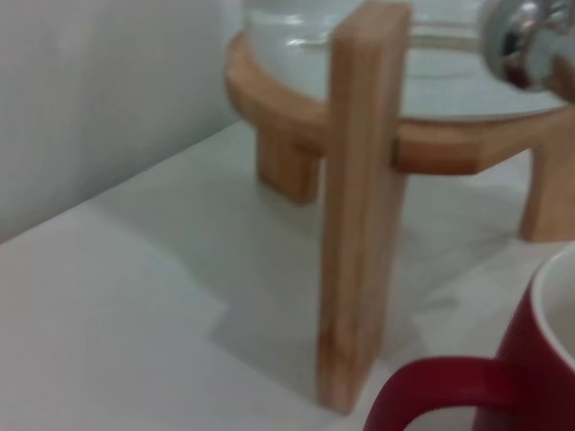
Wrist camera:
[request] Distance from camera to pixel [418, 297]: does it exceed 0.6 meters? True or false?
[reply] false
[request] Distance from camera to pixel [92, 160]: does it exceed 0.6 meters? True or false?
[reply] false
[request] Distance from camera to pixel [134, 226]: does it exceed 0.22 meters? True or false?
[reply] true
